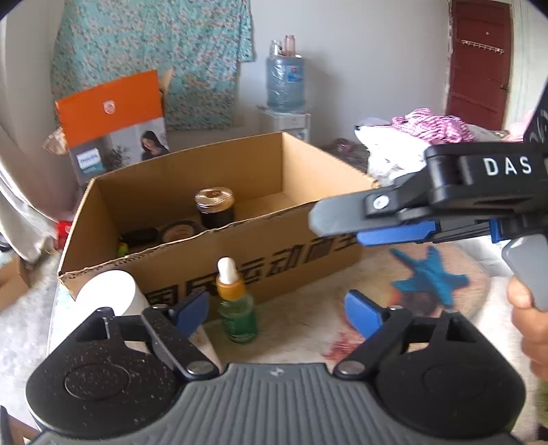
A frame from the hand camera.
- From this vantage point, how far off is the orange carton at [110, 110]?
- 0.772m from the camera.
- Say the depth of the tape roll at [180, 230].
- Roughly 0.362m from the viewpoint.
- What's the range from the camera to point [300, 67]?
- Around 1.384m.
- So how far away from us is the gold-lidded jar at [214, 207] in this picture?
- It's 0.363m away.
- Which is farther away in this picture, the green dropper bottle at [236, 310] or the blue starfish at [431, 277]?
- It's the blue starfish.
